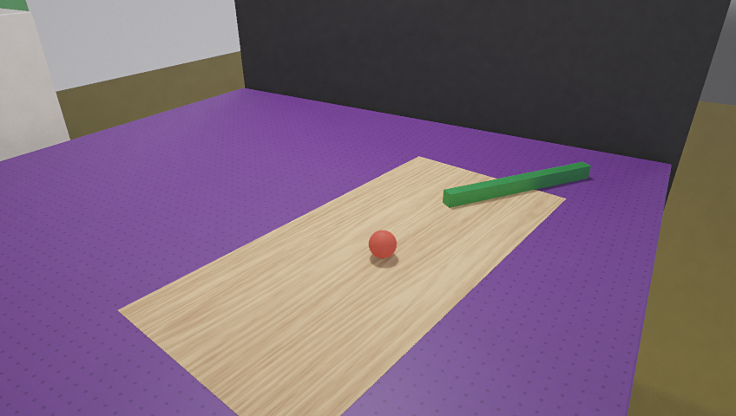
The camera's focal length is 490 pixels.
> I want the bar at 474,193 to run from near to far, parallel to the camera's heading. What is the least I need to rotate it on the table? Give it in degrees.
67
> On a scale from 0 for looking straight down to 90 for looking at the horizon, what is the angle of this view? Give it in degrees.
62
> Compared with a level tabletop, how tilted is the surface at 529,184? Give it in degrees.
90
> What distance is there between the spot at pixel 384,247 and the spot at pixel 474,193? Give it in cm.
20
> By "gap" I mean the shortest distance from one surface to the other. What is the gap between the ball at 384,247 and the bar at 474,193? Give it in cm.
14
